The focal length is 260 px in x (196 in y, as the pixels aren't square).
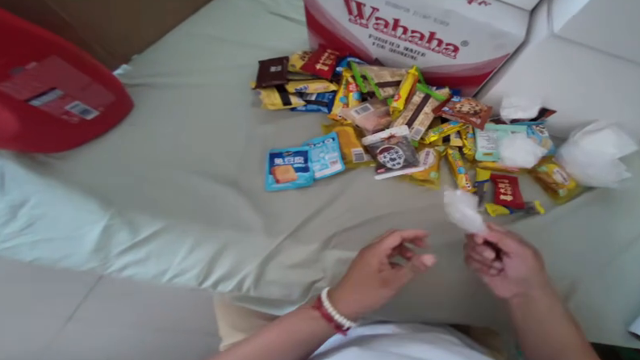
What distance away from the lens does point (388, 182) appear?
40.9 cm

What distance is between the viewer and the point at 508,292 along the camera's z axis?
250 mm

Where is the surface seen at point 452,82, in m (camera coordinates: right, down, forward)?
(0.242, -0.244, 0.426)

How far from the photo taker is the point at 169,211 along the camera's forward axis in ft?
1.39

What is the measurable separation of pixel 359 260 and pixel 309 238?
108 millimetres

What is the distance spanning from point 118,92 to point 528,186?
2.163ft

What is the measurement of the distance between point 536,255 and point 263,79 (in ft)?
1.72

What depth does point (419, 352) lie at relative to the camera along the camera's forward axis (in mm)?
246

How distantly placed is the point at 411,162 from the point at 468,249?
0.19 meters

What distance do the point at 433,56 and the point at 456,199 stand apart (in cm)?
33.7

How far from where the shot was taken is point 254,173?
433mm

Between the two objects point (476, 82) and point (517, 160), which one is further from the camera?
point (476, 82)

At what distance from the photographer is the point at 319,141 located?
0.43 m

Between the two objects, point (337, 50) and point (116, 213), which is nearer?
point (116, 213)

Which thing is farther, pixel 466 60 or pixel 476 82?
pixel 476 82

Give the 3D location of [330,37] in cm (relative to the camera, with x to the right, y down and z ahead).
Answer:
(1.9, -32.4, 44.9)

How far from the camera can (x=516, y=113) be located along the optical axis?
0.38 m

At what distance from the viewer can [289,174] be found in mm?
422

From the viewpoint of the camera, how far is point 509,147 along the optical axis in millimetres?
374

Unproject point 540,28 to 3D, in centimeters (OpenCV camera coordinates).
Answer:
(29.4, -27.7, 27.4)

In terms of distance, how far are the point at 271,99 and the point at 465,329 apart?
0.61 m
